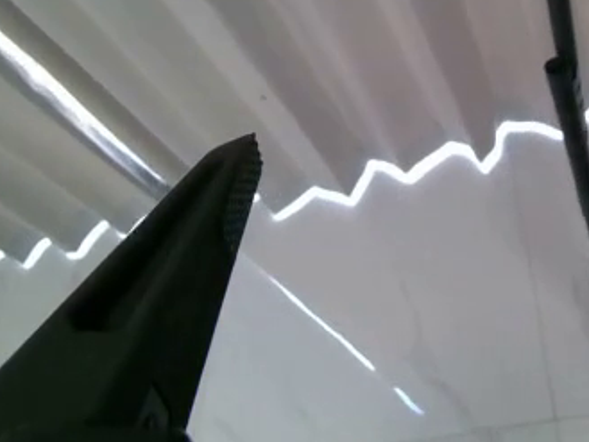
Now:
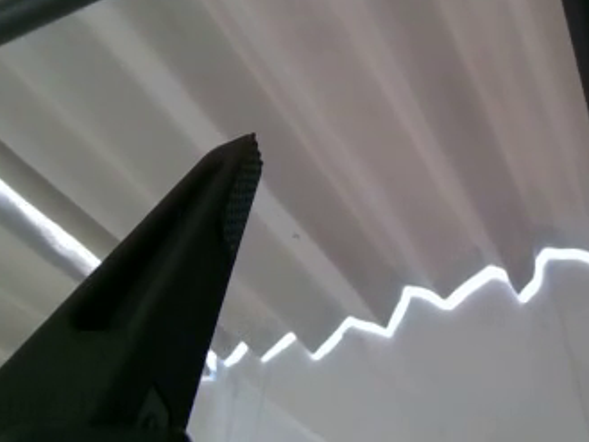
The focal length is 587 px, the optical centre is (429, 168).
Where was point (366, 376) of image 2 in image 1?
[332, 237]
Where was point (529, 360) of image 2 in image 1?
[483, 222]
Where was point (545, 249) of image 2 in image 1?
[505, 123]
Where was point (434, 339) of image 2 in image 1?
[396, 208]
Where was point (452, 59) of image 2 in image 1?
out of view
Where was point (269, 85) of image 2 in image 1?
out of view
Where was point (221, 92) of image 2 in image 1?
out of view
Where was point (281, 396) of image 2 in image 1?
[252, 255]
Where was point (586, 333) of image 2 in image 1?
[537, 199]
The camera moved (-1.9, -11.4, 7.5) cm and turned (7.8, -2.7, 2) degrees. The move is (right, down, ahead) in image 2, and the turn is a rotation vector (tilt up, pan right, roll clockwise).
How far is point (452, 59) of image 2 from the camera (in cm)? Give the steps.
In image 1: out of view, so can't triangulate
Depth by eye ≈ 109.5 cm
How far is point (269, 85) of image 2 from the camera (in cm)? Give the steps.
In image 1: out of view, so can't triangulate
Depth by eye ≈ 109.9 cm
